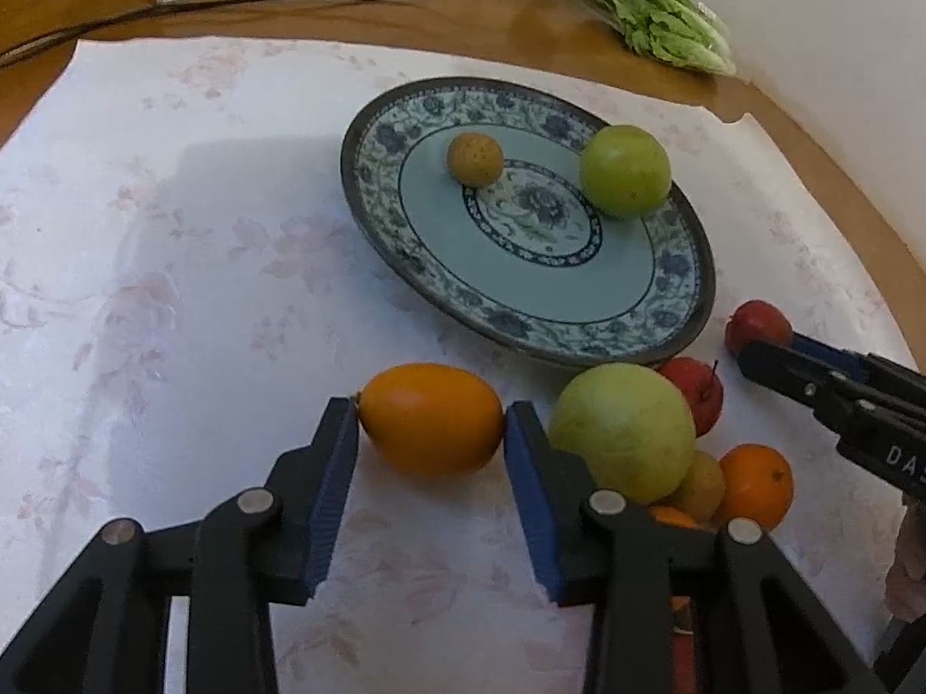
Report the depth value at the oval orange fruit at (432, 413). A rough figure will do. I'd say 11 centimetres.
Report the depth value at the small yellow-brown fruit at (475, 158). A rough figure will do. I'd say 19 centimetres.
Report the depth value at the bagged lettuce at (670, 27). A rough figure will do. I'd say 42 centimetres.
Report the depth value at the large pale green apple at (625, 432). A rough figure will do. I'd say 11 centimetres.
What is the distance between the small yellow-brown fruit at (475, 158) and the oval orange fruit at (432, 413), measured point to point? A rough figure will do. Around 12 centimetres.
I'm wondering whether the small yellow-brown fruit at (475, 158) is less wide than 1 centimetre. no
